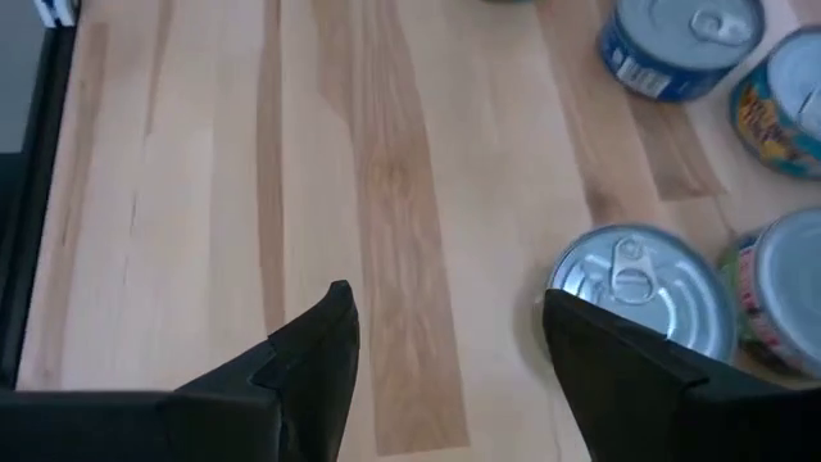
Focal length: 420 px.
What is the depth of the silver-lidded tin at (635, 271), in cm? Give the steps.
Actual size: about 7.8 cm
Endpoints: (571, 244), (732, 314)
Apparent size = sqrt((732 - 571)^2 + (314 - 244)^2) = 176 px
Depth = focal length * actual size / apparent size = 420 * 7.8 / 176 = 18.6 cm
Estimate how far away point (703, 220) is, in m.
0.239
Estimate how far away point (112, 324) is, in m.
0.226
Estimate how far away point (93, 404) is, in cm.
3.4
